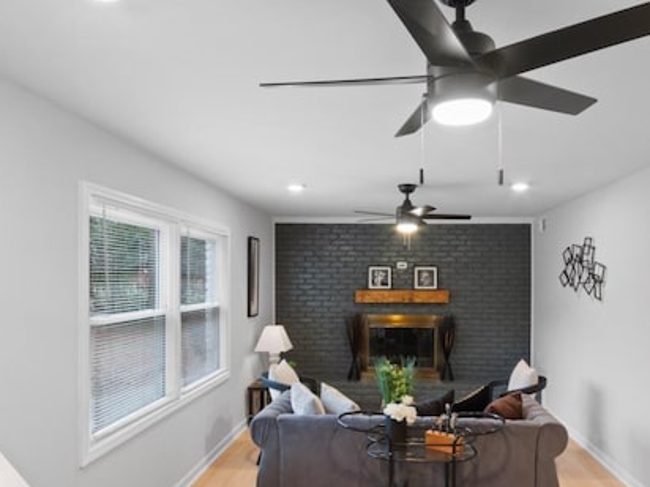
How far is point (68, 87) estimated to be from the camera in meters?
2.42

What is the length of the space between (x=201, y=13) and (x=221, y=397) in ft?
12.9

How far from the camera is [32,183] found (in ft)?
8.24

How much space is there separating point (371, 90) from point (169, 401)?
273 centimetres

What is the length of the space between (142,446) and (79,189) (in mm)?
1662

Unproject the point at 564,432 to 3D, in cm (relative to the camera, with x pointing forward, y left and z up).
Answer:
(301, -147, -117)

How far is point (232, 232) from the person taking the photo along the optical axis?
533 cm

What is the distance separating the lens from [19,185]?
7.98ft

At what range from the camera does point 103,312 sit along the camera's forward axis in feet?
10.4

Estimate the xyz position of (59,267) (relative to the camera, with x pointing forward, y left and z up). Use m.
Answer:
(2.69, 1.26, -0.12)

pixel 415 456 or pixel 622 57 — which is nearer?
pixel 622 57

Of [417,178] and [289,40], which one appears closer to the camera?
[289,40]

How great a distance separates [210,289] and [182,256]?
79 centimetres

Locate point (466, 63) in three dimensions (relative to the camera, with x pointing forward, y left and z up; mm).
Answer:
(1234, -343, 434)

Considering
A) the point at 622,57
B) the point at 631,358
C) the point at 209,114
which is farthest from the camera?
the point at 631,358

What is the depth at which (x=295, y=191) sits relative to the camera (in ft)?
16.1

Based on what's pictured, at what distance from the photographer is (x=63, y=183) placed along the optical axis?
2.73 meters

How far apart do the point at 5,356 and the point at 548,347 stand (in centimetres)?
541

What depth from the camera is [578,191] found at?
4.64 metres

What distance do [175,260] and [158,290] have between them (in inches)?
10.0

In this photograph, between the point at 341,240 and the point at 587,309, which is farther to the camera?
the point at 341,240

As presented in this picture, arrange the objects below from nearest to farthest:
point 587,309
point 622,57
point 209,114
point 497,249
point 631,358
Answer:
point 622,57
point 209,114
point 631,358
point 587,309
point 497,249

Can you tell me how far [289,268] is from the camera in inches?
278
